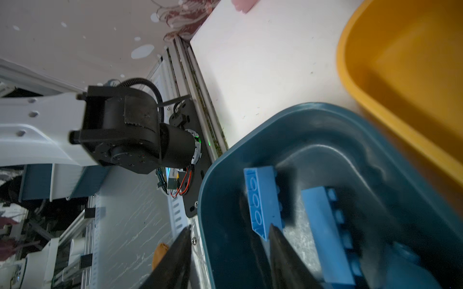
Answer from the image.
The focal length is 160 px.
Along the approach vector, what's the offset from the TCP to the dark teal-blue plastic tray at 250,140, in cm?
roughly 7.5 centimetres
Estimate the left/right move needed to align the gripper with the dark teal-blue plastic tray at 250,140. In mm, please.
18 millimetres to the right
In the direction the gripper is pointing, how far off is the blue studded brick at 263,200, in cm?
roughly 5.7 centimetres
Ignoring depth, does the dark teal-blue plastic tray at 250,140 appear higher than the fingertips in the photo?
yes
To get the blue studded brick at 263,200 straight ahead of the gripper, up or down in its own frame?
down
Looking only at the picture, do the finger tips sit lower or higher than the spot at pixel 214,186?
lower
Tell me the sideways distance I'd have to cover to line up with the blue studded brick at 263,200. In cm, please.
3.2 centimetres to the right
